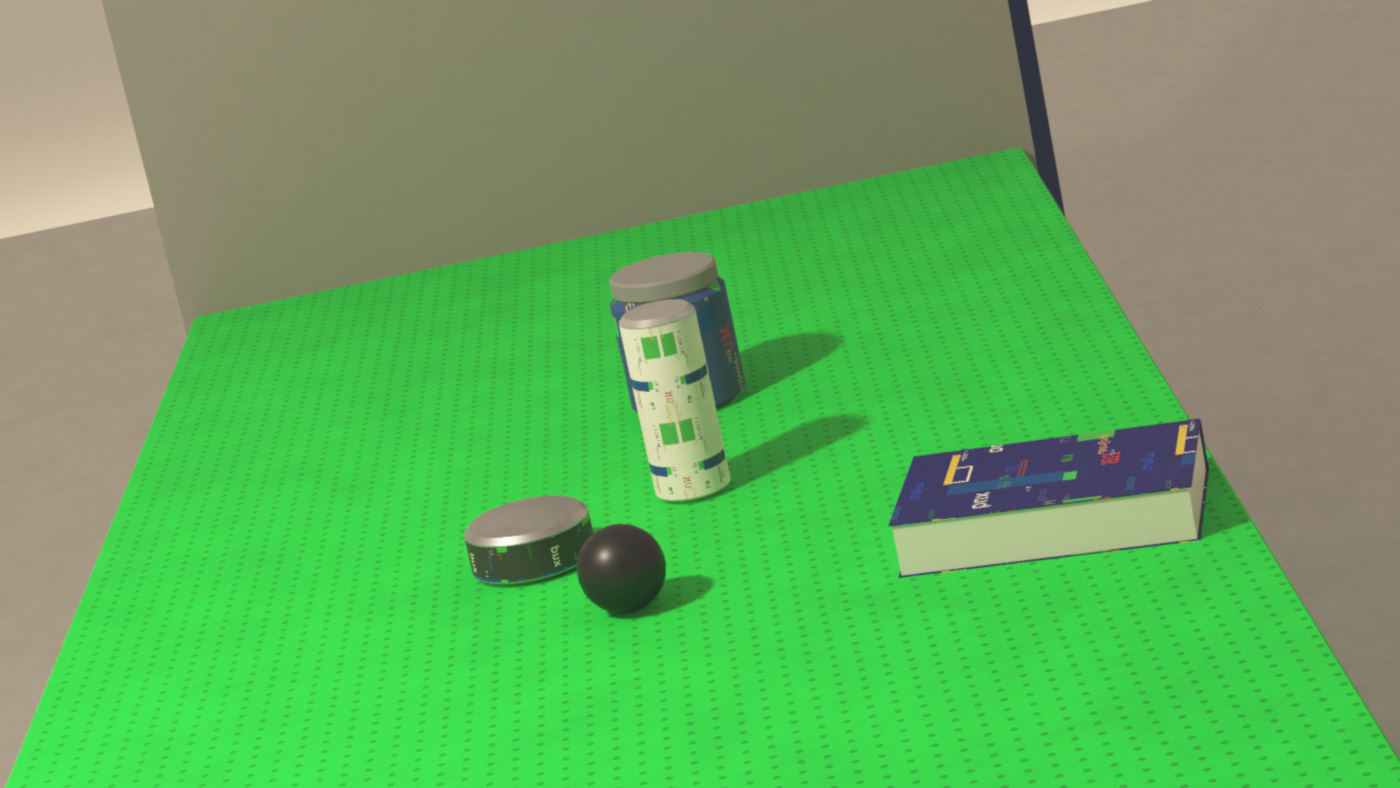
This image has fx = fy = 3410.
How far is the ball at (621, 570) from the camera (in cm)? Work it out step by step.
Physical size ≈ 5.5 cm
Edges: (621, 524), (621, 612)
Apparent size = 612 − 524 = 88 px
Distance = focal length × physical size ÷ apparent size = 3410 × 5.5 ÷ 88 = 213.1 cm
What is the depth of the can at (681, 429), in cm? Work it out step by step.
Physical size ≈ 14.0 cm
Edges: (654, 302), (696, 501)
Apparent size = √((696 − 654)² + (501 − 302)²) = 203 px
Distance = focal length × physical size ÷ apparent size = 3410 × 14.0 ÷ 203 = 235.2 cm
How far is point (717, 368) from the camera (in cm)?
253.1
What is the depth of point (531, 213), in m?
3.143
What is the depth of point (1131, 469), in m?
2.117
